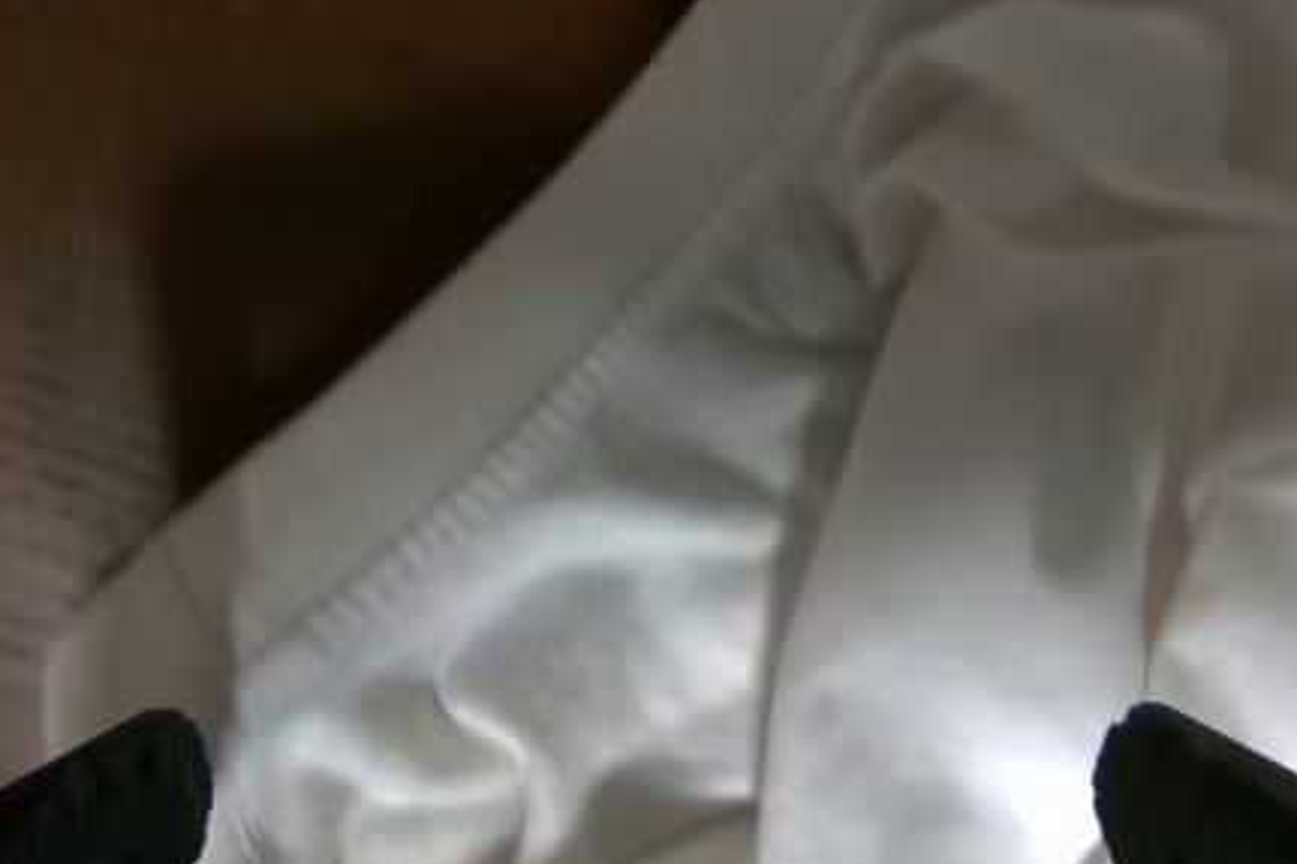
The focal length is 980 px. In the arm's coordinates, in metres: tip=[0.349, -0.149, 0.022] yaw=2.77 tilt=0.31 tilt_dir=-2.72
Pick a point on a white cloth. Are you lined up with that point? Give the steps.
White cloth: at (1006, 386)
Spot straight below the gripper: (595, 621)
Gap right in the picture ≈ 0.056 m
Gap up in the picture ≈ 0.028 m
Picture right, in the arm's axes = (cos(yaw), sin(yaw)) = (cos(2.77), sin(2.77)) = (-0.932, 0.363)
Picture up, in the arm's axes = (-sin(yaw), cos(yaw)) = (-0.363, -0.932)
Move = gap right · picture right + gap up · picture up = 0.056 · (-0.932, 0.363) + 0.028 · (-0.363, -0.932) = (-0.062, -0.006) m
New position = tip + move = (0.349, -0.149) + (-0.062, -0.006) = (0.287, -0.155) m
Distance to move = √((-0.062)² + (-0.006)²) = 0.062 m
Lined up (within 0.02 m)? 0.062 ≥ 0.02, so no
